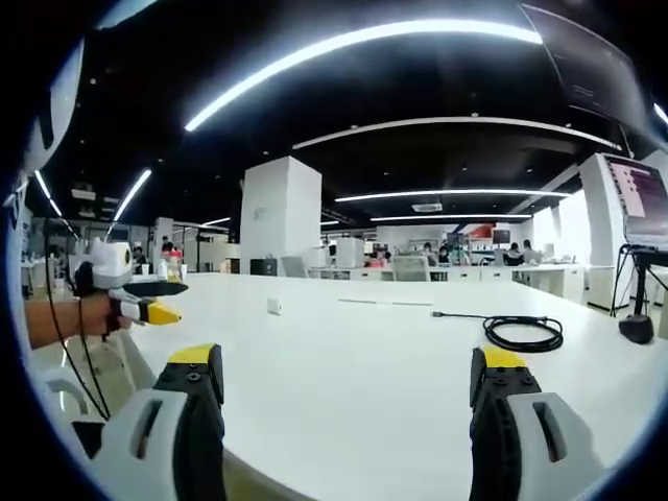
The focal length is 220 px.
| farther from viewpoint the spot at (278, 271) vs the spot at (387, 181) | the spot at (387, 181) |
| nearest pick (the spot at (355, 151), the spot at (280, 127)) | the spot at (280, 127) |
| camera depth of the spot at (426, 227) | 18.1 feet |
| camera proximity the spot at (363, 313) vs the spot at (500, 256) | the spot at (363, 313) |
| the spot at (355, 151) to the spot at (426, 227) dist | 9.9 feet |
